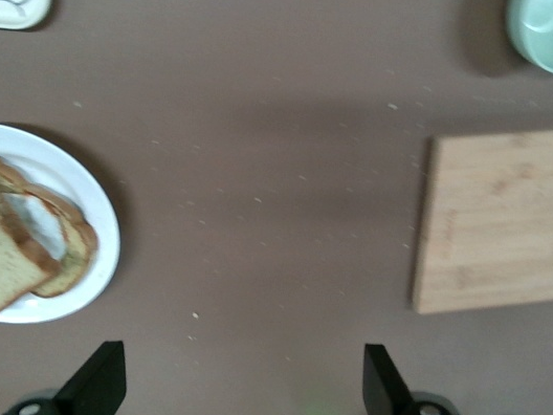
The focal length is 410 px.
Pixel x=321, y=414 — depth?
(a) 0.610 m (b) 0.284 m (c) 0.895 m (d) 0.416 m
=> (a) 0.610 m
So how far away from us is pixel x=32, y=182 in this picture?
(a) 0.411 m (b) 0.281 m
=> (a) 0.411 m
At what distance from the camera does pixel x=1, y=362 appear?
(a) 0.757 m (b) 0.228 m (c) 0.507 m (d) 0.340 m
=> (c) 0.507 m
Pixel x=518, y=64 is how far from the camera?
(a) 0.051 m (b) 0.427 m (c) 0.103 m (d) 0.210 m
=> (b) 0.427 m
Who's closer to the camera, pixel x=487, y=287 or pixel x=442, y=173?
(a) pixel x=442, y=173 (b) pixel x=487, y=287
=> (a) pixel x=442, y=173
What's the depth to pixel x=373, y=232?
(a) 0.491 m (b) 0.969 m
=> (a) 0.491 m
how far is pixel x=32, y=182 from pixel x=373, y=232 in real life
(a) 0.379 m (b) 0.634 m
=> (a) 0.379 m
